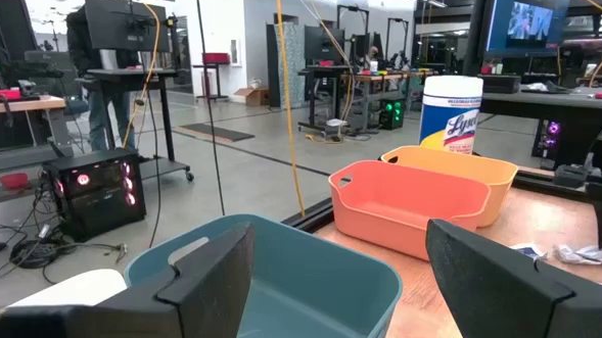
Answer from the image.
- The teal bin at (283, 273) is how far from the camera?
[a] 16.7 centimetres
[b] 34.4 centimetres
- b
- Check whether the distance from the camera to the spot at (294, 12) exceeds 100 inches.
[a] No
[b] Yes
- b
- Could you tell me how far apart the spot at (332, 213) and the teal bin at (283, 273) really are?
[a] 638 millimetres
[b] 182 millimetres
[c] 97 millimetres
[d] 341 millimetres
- b
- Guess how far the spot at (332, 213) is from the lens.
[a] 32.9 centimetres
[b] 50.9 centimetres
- b
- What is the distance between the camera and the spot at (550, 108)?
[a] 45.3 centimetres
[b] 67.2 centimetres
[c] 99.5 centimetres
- c
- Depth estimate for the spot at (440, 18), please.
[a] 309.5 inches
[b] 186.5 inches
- b
